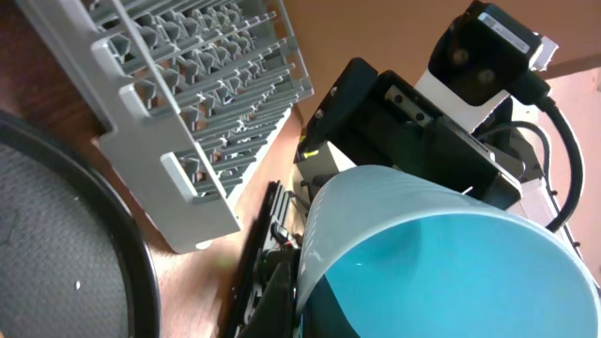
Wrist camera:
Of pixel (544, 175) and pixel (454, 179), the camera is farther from pixel (544, 175).
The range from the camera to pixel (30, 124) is 10.0 inches.
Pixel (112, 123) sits 11.3 inches from the camera.
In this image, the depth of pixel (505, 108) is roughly 10.7 inches.
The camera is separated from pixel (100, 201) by 11.2 inches.
